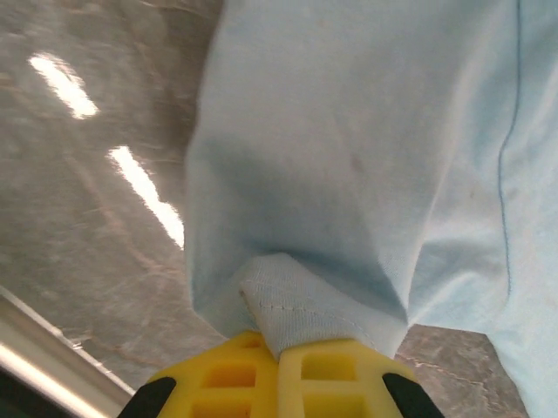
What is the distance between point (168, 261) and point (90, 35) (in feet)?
0.25

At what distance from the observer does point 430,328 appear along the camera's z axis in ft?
0.55

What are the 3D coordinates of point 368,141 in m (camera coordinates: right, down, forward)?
(0.032, -0.024, 0.118)

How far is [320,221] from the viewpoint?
0.413 feet

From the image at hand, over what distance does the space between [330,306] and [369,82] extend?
2.83 inches

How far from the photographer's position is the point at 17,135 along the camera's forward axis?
10.2cm

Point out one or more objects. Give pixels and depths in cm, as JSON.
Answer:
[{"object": "t-shirt", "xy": [349, 157], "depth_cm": 11.9}]

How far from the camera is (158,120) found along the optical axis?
0.11 m

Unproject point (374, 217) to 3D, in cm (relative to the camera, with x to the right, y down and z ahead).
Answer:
(3.7, 0.3, 12.7)

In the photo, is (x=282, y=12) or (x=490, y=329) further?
(x=490, y=329)

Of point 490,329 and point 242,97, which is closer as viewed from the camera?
point 242,97

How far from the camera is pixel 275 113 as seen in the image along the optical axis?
0.11 m

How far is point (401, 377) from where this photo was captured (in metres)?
0.06

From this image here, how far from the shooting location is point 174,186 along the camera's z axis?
0.12 m

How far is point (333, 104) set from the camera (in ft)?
0.36

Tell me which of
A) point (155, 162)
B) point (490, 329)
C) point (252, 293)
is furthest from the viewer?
point (490, 329)

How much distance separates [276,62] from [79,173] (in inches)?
2.82

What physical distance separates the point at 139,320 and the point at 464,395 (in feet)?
0.61
